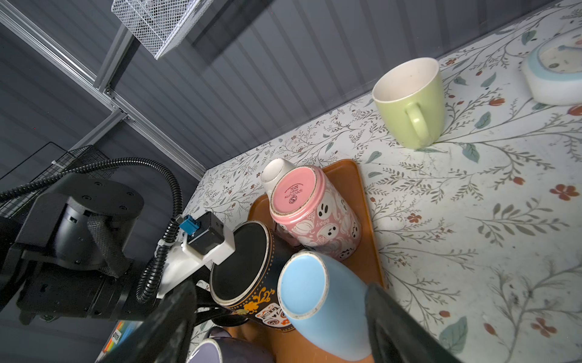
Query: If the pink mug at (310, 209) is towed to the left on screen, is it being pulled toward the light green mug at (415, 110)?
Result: no
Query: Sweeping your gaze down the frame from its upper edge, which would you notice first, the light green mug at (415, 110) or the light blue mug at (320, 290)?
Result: the light green mug
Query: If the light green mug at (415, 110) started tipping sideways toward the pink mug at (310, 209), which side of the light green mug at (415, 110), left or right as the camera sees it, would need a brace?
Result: left
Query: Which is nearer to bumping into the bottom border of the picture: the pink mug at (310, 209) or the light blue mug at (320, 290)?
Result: the light blue mug
